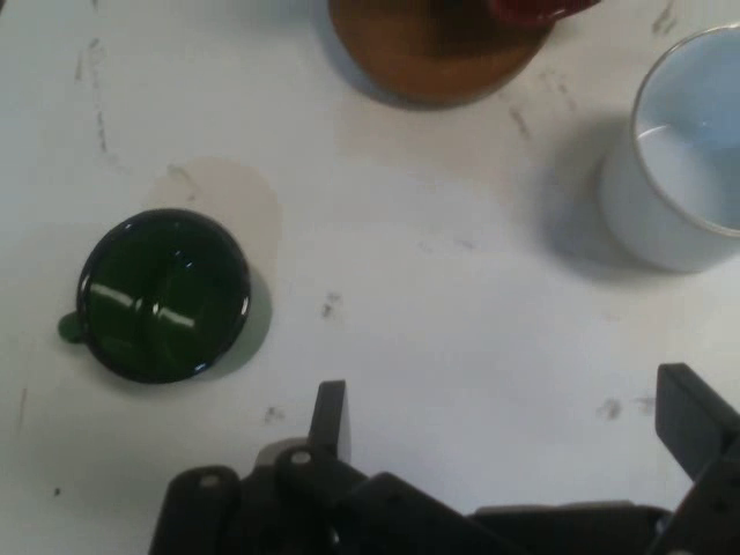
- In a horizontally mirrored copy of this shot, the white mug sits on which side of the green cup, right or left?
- Left.
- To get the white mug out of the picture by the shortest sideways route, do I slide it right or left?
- Right.
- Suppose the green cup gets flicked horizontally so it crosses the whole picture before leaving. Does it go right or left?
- Right.
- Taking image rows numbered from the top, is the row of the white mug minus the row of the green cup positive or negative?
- Negative.
